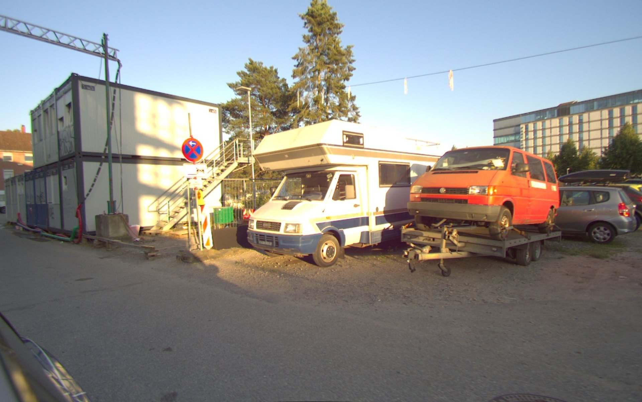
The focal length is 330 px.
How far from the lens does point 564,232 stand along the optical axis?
9385 millimetres

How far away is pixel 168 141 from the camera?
564 inches

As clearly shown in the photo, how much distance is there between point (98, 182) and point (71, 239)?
2.21 metres

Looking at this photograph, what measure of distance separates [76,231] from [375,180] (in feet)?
36.6

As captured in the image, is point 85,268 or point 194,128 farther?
point 194,128

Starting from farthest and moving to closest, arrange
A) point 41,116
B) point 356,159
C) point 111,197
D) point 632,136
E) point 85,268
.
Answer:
point 632,136
point 41,116
point 111,197
point 85,268
point 356,159

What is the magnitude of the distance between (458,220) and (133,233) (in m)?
11.5

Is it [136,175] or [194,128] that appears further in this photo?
[194,128]

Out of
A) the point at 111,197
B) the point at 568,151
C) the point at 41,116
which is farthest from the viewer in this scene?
the point at 568,151

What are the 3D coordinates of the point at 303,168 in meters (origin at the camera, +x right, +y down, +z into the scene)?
(-0.28, -0.70, 7.57)

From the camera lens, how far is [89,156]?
40.4 ft

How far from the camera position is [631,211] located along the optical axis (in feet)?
28.1

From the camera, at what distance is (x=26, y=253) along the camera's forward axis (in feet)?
34.7

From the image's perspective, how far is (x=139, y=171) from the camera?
13.4 metres

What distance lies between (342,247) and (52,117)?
14.3 meters

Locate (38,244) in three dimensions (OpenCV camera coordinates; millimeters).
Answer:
(-10694, 1681, 12882)

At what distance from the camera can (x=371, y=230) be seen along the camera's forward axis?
7588 millimetres

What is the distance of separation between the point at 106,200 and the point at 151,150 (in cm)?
261

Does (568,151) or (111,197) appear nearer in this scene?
(111,197)

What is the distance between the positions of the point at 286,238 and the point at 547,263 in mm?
5525

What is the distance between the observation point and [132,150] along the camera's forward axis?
13272mm

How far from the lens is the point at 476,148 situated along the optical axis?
23.0 feet

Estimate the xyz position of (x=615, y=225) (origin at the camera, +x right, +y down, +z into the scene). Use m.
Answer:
(7.84, 0.65, 8.74)
